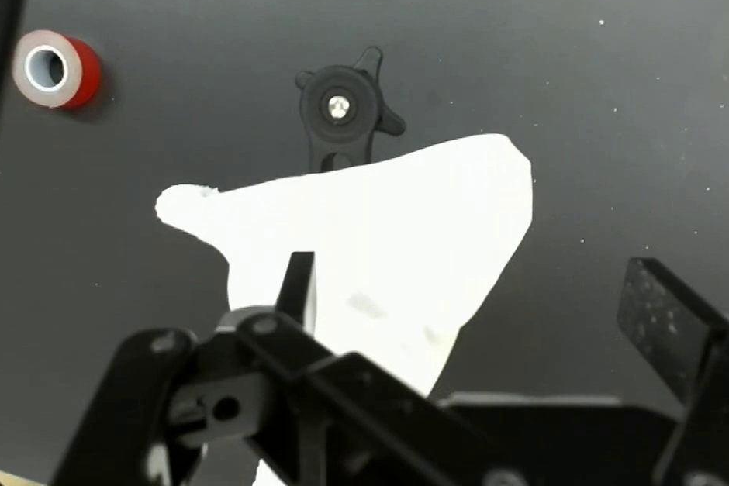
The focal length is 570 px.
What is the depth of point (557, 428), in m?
0.090
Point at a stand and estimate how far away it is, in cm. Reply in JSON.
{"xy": [321, 115], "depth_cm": 41.2}
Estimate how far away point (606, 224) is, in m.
0.410
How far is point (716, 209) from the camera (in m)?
0.402
